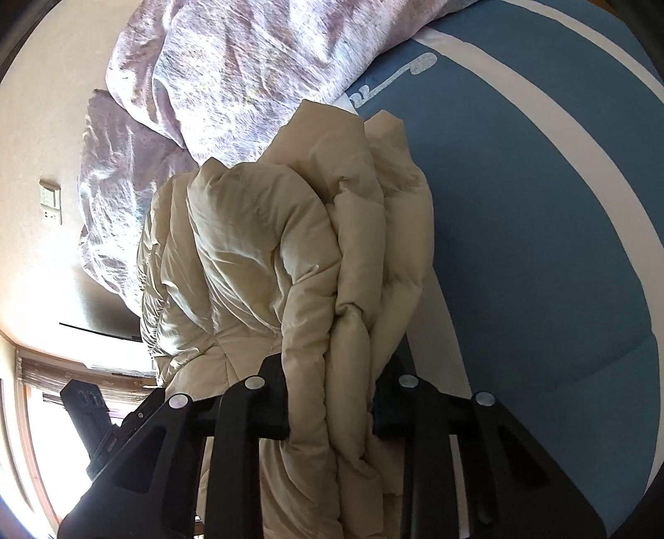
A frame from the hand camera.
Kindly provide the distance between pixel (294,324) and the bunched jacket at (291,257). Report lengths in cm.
Approx. 2.5 cm.
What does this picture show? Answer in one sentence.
A black gripper is over a bunched-up, puffy beige item on a bed with a blue and white striped cover, with shiny, pale patterned bedding or pillows behind it.
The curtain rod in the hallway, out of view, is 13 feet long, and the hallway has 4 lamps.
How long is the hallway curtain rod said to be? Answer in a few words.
13 feet
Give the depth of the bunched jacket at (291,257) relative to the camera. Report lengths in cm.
Approx. 9.3 cm.
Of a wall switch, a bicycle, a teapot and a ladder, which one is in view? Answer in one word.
Switch
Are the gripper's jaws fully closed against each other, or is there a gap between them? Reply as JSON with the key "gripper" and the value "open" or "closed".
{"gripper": "open"}
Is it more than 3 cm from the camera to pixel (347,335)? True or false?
True.
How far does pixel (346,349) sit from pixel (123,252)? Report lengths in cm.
Approx. 64.6 cm.
